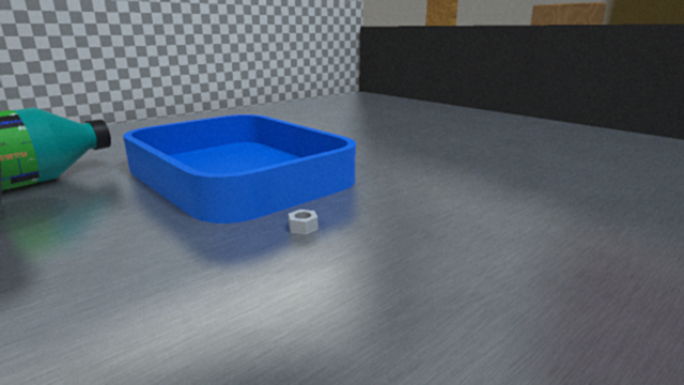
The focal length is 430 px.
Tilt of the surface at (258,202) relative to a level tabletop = 90 degrees
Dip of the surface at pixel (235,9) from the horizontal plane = 90 degrees
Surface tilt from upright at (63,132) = 24 degrees
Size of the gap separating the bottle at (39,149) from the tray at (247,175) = 1.5 centimeters
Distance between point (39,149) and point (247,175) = 20.7 centimeters
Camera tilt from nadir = 69 degrees
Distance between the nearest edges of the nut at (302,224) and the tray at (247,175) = 2.8 centimeters
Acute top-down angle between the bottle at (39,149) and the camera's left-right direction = 50 degrees
